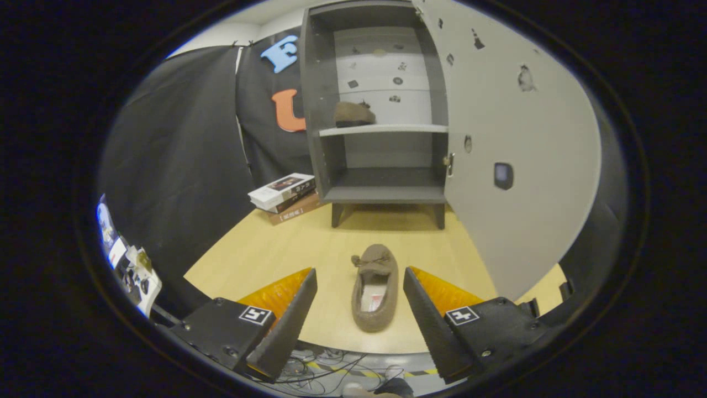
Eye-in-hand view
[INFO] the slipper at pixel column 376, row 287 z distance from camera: 31 centimeters
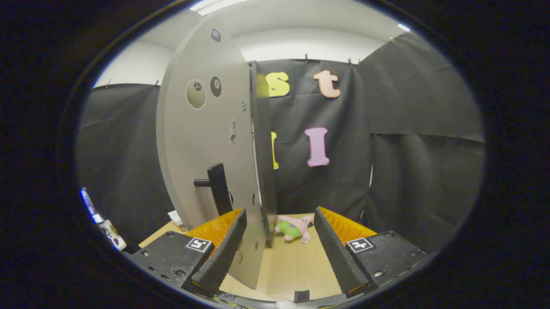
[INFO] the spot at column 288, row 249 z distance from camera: 56 centimeters
